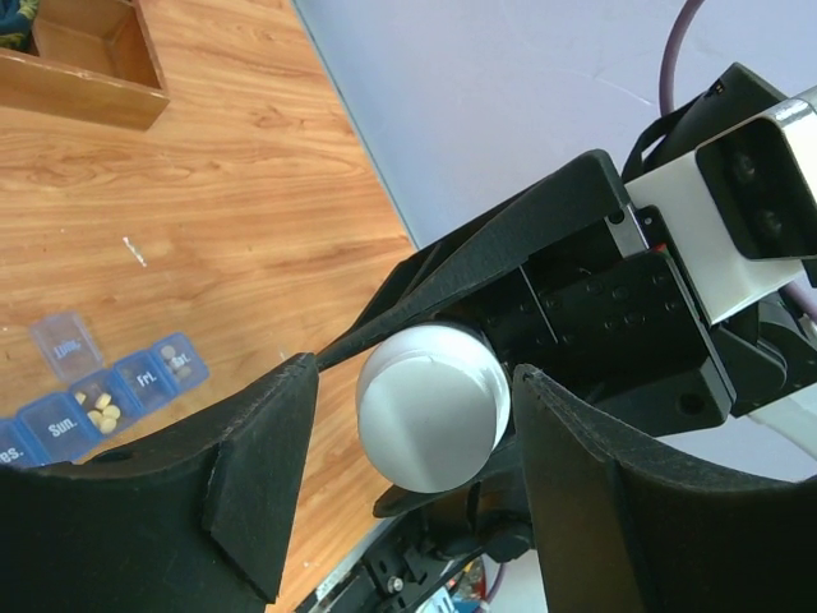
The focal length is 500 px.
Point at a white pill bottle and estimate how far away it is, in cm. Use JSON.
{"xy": [432, 386], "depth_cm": 13.7}
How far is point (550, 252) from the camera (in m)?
0.19
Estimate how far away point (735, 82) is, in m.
0.20
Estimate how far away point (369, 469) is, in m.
0.47
